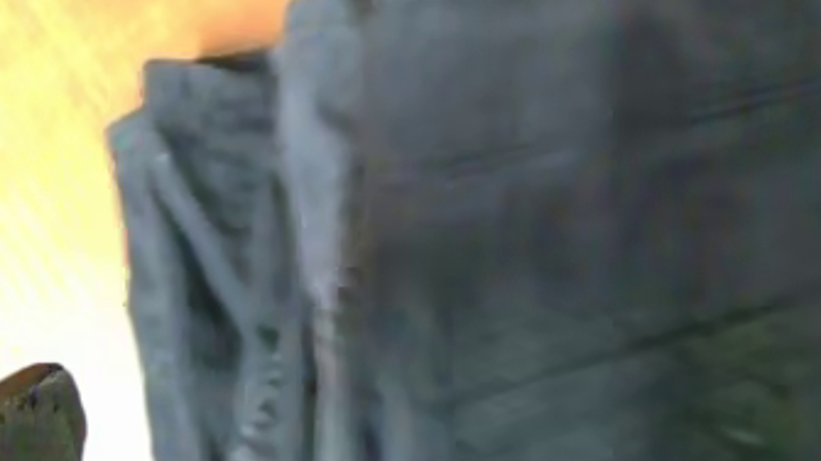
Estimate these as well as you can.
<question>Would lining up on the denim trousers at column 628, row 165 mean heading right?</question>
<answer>yes</answer>
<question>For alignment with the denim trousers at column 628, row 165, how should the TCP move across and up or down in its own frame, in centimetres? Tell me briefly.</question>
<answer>Shift 5.7 cm to the right and 6.0 cm down.</answer>
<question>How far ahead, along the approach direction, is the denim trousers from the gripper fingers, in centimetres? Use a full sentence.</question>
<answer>Along the tool axis, the denim trousers sit beyond the tool tip by 16.5 cm.</answer>
